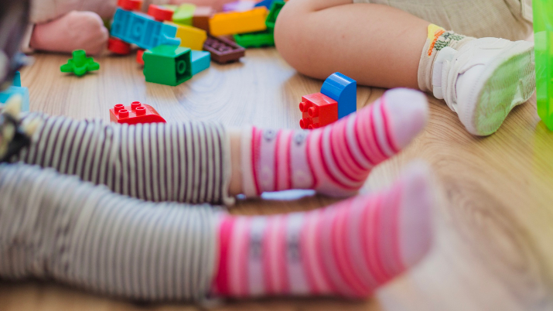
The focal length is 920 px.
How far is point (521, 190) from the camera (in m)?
0.805
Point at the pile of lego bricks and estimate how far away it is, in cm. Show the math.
Location: (190, 34)
Edge pixels: (108, 45), (274, 25)
Size in pixels = √((274 − 108)² + (45 − 25)²) = 167 px
Physical size ≈ 20.3 cm
Distance from the camera = focal length × physical size ÷ size in pixels = 920 × 20.3 ÷ 167 = 111.8 cm
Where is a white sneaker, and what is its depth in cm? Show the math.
Location: (485, 81)
Edge pixels: (438, 98), (534, 59)
Size in pixels = √((534 − 438)² + (98 − 59)²) = 104 px
Physical size ≈ 9.8 cm
Distance from the camera = focal length × physical size ÷ size in pixels = 920 × 9.8 ÷ 104 = 86.7 cm
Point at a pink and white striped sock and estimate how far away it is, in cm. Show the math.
Location: (327, 245)
Edge pixels: (216, 271), (432, 220)
Size in pixels = √((432 − 216)² + (271 − 220)²) = 222 px
Physical size ≈ 16.3 cm
Distance from the camera = focal length × physical size ÷ size in pixels = 920 × 16.3 ÷ 222 = 67.5 cm
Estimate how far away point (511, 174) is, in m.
0.826
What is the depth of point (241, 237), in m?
0.685
